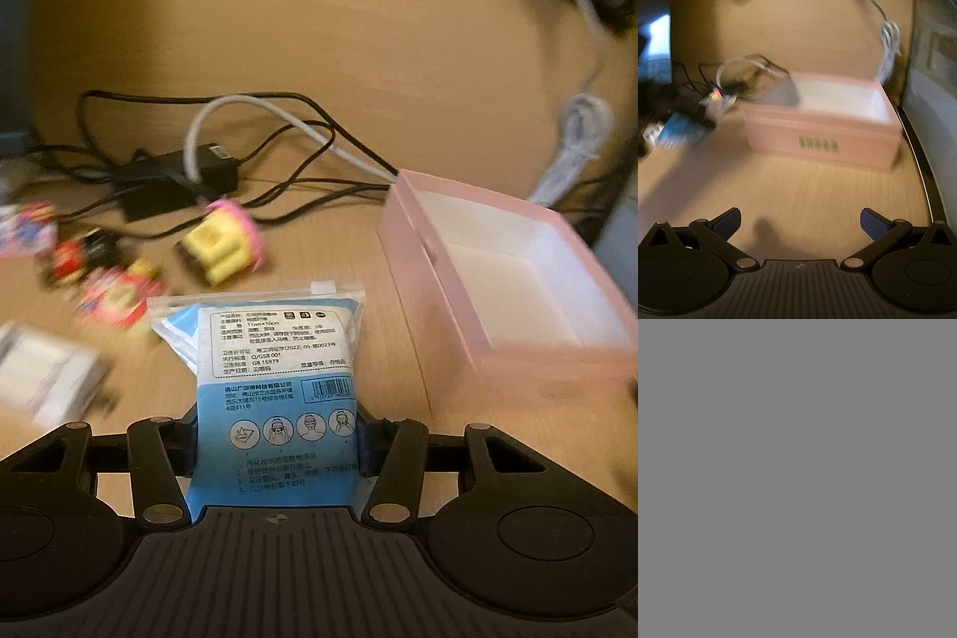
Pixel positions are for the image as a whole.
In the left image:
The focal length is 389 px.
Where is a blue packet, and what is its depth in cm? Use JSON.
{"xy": [274, 380], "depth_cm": 11.8}
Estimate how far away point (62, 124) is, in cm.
32.8
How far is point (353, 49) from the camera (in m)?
0.285
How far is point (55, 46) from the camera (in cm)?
26.7
